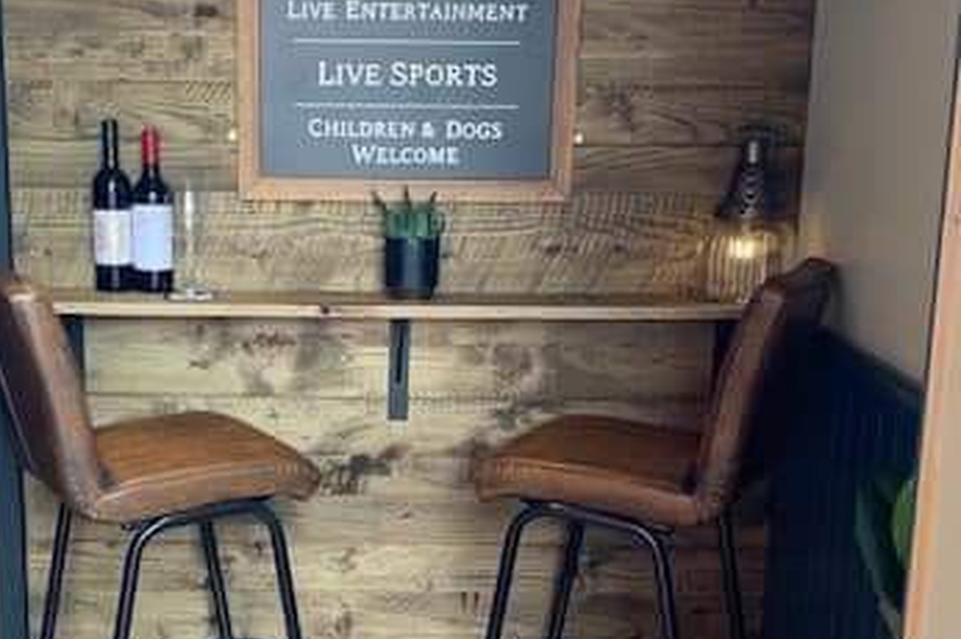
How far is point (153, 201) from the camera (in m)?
2.75
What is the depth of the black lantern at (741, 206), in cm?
276.4
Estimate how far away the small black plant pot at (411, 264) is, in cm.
275.6
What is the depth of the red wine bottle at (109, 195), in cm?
277.2
